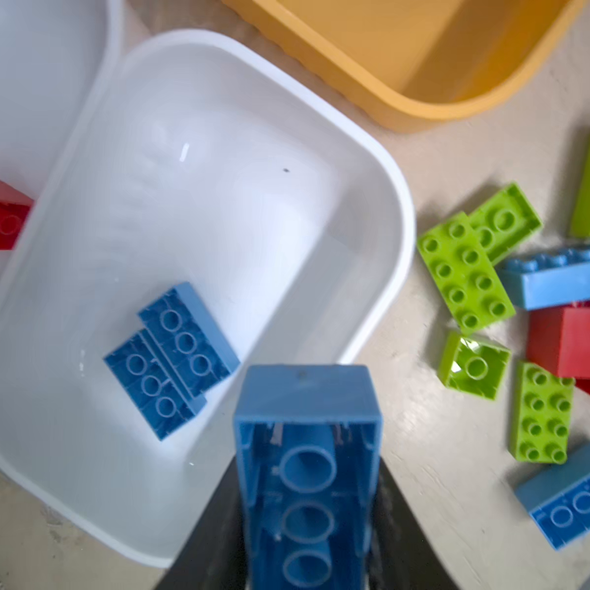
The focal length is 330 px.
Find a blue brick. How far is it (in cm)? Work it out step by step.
Pixel: (584, 273)
Edges: (566, 248), (576, 301)
Apparent size = √((576 - 566)² + (301 - 248)²) = 54 px
Physical size ≈ 3.2 cm
Distance from the camera = focal length · physical size / apparent size = 330 · 3.2 / 54 = 19.6 cm
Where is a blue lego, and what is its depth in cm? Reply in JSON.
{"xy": [584, 490], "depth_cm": 21.1}
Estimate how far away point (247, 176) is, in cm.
21.4
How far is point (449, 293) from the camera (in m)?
0.196
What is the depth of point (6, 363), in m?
0.185
